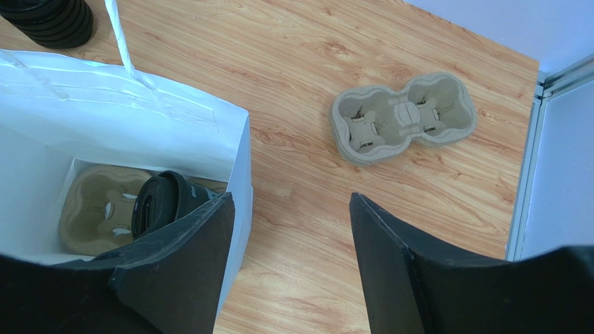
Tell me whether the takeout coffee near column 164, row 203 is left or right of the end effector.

left

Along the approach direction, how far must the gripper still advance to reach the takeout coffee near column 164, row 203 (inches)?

2.8

